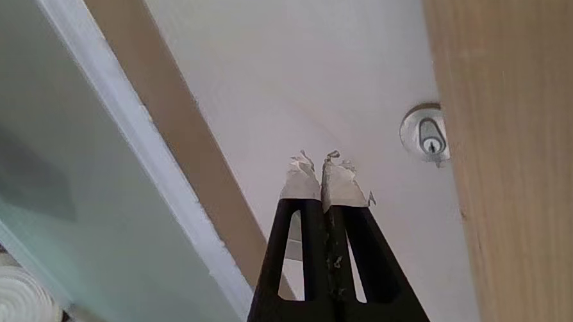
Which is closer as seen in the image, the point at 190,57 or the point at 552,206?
the point at 552,206

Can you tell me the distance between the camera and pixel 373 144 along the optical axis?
1.236ft

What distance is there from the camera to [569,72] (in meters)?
0.150

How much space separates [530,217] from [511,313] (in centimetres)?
6.9

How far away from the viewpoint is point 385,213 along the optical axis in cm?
41.3

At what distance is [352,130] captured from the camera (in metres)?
0.377

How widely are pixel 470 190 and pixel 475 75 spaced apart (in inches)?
2.18

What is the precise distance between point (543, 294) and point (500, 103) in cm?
11.3

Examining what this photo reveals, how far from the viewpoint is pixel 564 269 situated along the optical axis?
0.196 m

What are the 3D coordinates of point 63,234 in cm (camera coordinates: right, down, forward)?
(-24.5, 8.1, 44.7)

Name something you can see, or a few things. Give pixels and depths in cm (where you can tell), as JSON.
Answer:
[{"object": "light wooden panel", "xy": [571, 182], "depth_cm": 17.2}, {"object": "round silver keyhole", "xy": [428, 136], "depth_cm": 35.1}, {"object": "swung-open door", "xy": [33, 168]}]

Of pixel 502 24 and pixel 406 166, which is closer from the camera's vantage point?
pixel 502 24

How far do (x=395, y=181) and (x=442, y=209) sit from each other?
2.01 inches

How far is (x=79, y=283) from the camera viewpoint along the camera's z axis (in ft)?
1.827

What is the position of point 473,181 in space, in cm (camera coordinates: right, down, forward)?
(8.5, 0.9, 18.8)

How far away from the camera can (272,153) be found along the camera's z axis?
42.1 cm

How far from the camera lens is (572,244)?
0.187 m

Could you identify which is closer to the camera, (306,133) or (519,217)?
(519,217)
